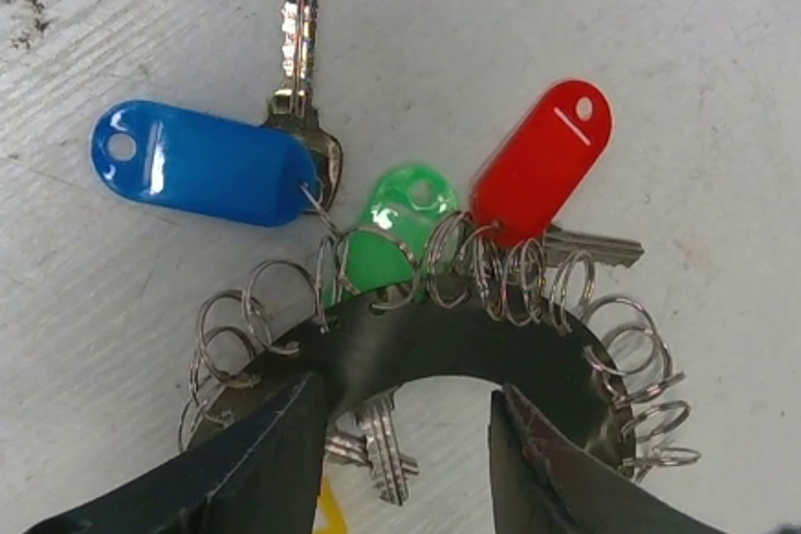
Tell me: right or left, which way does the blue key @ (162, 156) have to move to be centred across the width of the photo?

right

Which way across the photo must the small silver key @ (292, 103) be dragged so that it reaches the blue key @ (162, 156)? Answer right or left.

left

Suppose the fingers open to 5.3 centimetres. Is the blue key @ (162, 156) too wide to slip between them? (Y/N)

N

